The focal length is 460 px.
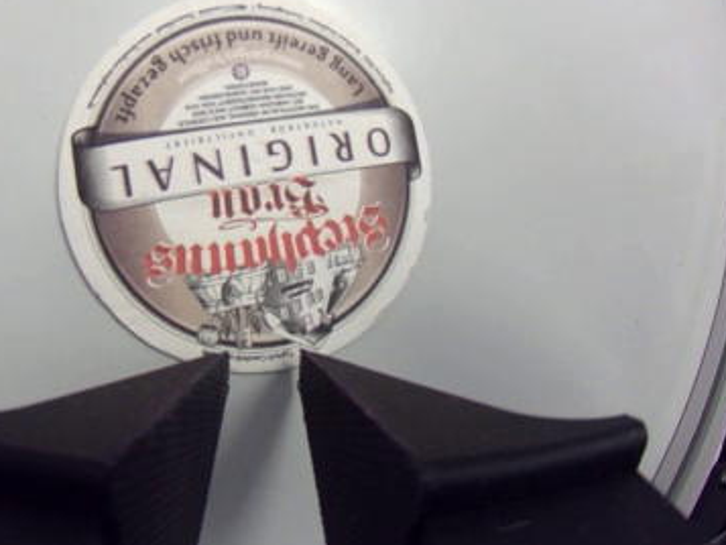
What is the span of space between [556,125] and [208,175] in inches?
5.34

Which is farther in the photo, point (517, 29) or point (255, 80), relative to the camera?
point (517, 29)

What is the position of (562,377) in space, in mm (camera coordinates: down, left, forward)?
(42, -82, 173)

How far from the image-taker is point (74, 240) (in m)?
0.095

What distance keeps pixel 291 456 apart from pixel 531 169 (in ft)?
0.413

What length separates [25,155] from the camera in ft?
0.288

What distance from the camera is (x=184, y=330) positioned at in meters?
0.108

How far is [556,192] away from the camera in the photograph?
0.167 m

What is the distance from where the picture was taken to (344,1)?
0.125 metres

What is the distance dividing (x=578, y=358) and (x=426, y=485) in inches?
6.00

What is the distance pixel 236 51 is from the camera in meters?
0.111

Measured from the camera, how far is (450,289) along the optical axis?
0.144 m

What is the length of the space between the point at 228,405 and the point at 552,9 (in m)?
0.202

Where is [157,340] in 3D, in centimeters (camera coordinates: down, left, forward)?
(1.8, 5.0, 10.5)

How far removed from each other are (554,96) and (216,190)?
13.9cm

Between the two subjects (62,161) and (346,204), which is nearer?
(62,161)

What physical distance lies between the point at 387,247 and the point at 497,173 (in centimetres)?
5.1

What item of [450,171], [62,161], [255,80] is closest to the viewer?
[62,161]

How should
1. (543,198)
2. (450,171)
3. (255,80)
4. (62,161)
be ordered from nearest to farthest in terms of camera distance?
(62,161) < (255,80) < (450,171) < (543,198)

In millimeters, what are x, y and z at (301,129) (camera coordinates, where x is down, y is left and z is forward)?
(-39, 16, 120)

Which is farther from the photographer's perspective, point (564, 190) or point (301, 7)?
point (564, 190)

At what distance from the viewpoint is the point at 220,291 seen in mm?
112

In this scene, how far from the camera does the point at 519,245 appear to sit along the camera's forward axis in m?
0.158
